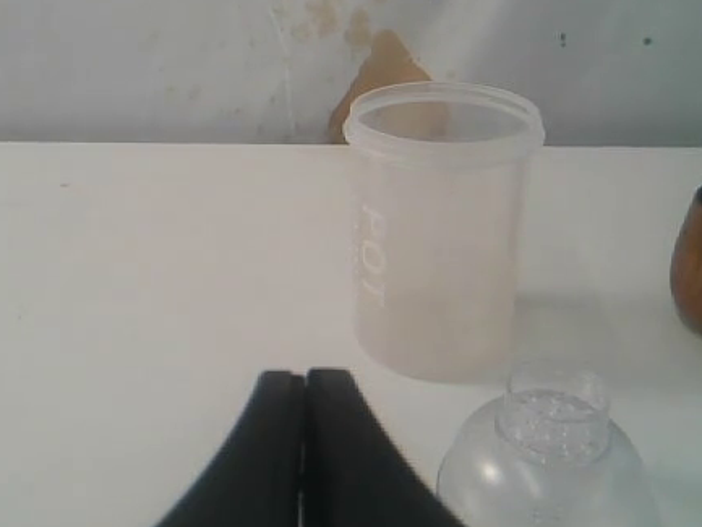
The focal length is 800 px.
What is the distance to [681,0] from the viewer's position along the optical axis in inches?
26.12

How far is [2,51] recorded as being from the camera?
680mm

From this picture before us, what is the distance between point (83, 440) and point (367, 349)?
155 mm

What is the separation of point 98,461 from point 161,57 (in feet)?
1.373

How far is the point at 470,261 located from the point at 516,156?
2.21 inches

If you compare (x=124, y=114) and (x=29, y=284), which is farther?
(x=124, y=114)

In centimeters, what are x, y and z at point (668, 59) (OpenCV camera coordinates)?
(26.8, -17.4, 69.1)

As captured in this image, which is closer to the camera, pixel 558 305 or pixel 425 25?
pixel 558 305

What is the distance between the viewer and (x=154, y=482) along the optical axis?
363mm

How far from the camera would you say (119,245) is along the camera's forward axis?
544mm

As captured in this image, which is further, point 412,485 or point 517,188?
point 517,188

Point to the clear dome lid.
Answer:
(555, 487)

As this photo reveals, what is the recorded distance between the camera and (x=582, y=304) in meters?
0.496

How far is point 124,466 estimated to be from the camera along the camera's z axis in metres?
0.370

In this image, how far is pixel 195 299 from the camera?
49.0cm

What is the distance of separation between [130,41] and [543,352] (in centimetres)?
44.4

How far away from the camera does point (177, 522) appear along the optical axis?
0.077m

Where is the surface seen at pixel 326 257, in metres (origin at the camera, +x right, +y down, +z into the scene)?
(-0.016, -0.004, 0.539)
